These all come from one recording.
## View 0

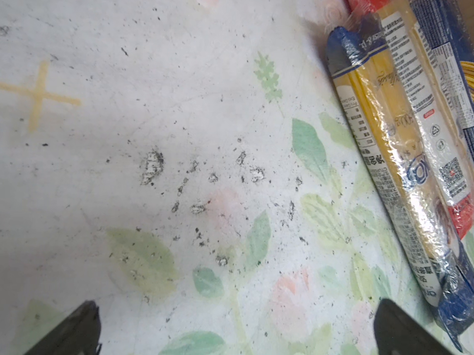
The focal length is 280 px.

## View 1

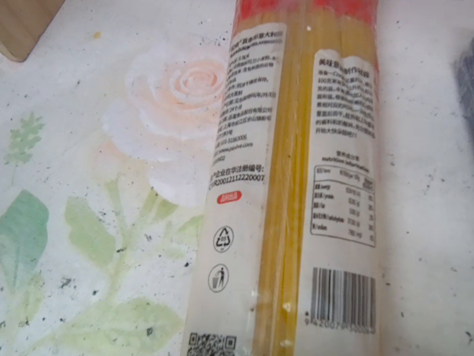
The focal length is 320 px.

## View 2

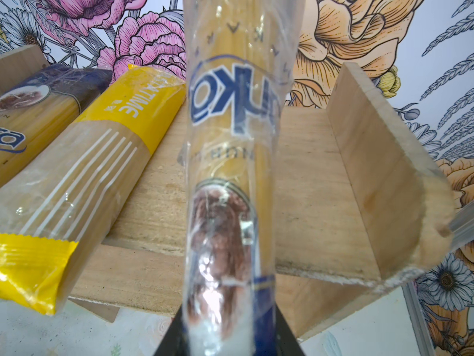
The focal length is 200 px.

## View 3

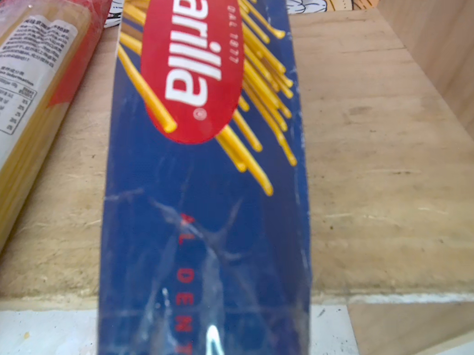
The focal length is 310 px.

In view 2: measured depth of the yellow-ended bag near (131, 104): 18.7 centimetres
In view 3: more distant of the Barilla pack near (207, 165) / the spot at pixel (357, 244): The spot at pixel (357, 244)
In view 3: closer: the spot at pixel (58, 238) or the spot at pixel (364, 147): The spot at pixel (58, 238)
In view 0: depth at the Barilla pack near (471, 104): 32.1 centimetres
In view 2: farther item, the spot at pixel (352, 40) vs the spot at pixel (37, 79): The spot at pixel (352, 40)
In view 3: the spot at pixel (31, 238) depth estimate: 12.6 centimetres
